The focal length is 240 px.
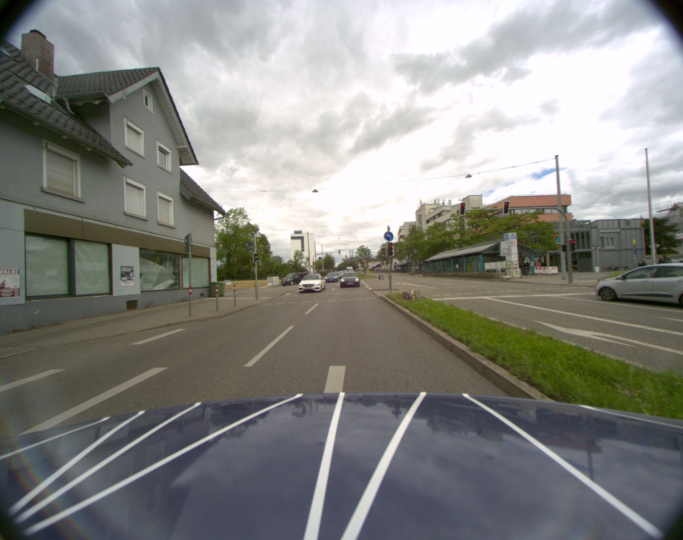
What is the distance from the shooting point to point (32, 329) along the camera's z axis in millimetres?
7274

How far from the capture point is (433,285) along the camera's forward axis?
71.5 feet

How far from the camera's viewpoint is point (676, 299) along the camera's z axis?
304 inches

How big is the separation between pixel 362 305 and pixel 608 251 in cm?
5136

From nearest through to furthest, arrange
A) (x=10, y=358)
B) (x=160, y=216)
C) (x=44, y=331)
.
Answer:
(x=10, y=358) → (x=44, y=331) → (x=160, y=216)

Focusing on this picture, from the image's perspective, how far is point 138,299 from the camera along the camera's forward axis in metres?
11.0

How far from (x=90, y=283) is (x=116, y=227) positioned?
8.10 ft

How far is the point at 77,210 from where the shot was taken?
8.70 m

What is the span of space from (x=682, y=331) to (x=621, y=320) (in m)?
1.17

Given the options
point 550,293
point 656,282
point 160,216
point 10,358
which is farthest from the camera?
point 550,293

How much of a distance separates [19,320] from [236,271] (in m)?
47.1

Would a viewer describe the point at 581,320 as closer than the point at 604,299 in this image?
Yes

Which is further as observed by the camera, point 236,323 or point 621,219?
point 621,219

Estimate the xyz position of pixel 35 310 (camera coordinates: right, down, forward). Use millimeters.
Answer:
(-9460, 1154, 7391)

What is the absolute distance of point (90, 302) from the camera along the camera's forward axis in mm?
8969

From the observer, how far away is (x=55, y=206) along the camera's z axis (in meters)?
8.05

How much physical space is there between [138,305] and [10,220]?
5.02m

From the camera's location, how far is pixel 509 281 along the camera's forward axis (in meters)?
22.9

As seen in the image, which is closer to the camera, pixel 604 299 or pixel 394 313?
pixel 394 313

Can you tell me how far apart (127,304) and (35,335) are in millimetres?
3440

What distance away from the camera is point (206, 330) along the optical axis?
24.8 ft

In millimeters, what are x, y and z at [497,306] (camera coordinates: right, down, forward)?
(6362, 1391, 9841)

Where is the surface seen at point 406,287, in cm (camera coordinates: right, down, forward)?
(580, 129, 2179)
